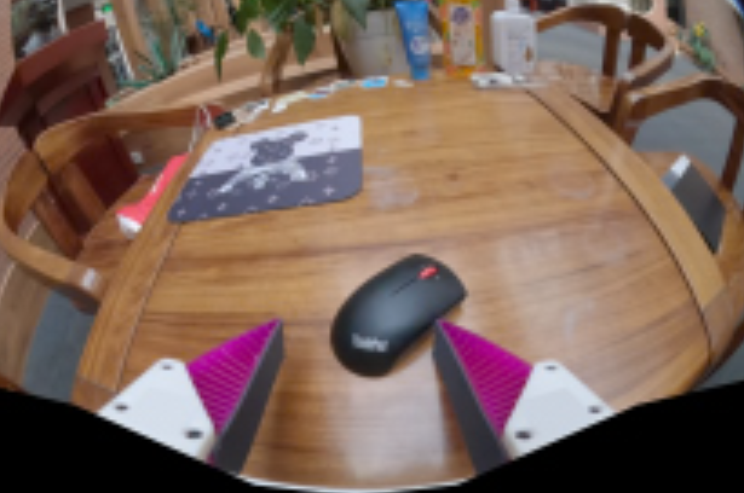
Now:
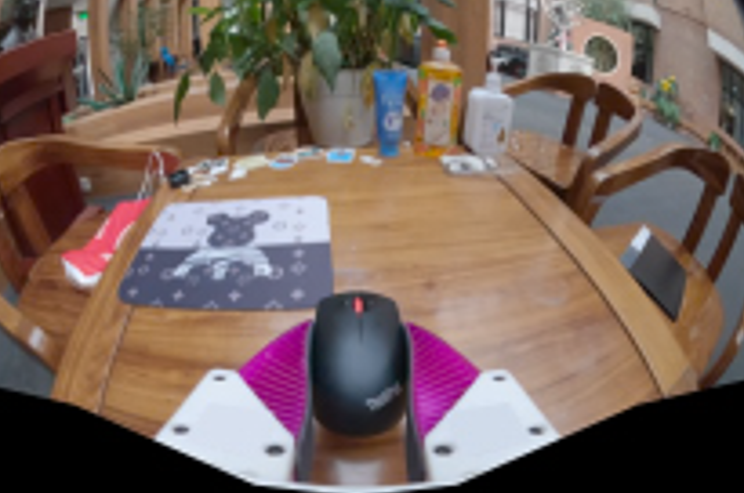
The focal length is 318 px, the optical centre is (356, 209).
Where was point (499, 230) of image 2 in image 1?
[525, 132]
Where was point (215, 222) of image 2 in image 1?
[258, 147]
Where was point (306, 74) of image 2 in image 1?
[338, 18]
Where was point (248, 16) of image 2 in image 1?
out of view
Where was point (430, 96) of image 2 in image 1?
[451, 19]
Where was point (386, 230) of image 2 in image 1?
[414, 135]
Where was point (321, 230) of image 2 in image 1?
[353, 140]
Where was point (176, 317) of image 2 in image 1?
[218, 224]
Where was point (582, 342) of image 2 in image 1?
[609, 234]
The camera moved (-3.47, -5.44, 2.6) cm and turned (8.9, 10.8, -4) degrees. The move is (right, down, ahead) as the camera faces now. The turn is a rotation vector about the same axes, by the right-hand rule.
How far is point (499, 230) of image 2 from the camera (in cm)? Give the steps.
In image 1: (525, 132)
Lens distortion: too large to triangulate
Depth ≈ 39.1 cm
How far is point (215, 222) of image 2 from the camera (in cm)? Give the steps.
In image 1: (258, 147)
Lens distortion: too large to triangulate
Depth ≈ 40.0 cm
